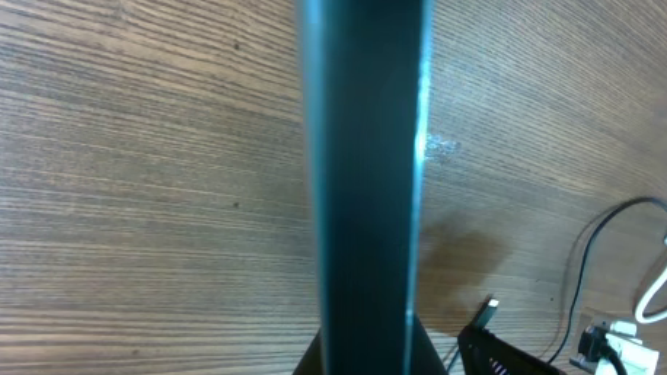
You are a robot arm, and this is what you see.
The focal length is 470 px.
What's the distance from my viewpoint to pixel [283, 214]? Give it in inches.
That's 10.1 in.
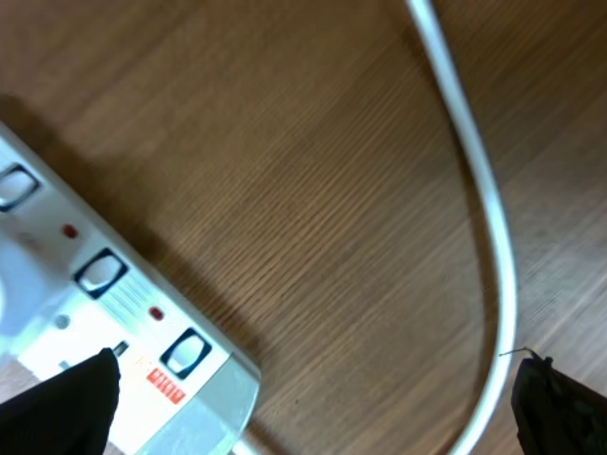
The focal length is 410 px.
What's the distance from my viewpoint to pixel [603, 172]? Give it in inches.
That's 8.8 in.
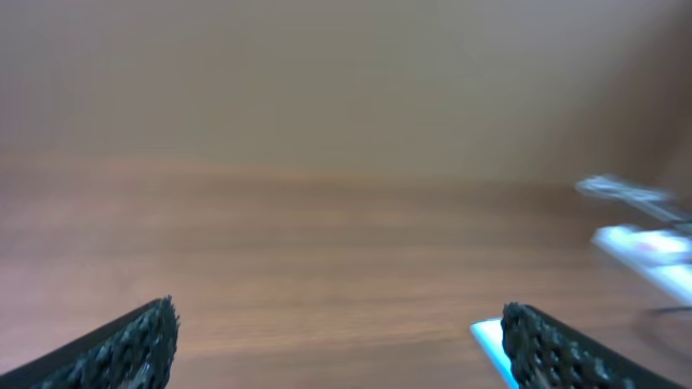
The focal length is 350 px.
What's the distance from my viewpoint to pixel [589, 27]? Give it in inches.
That's 25.8 in.
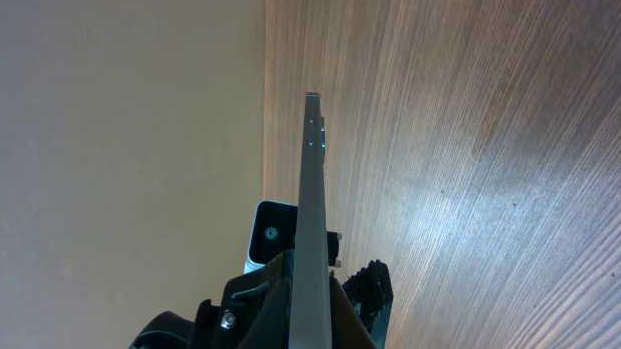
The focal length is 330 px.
What's the distance from my viewpoint to pixel [206, 32]? Give it in inches.
That's 19.0 in.
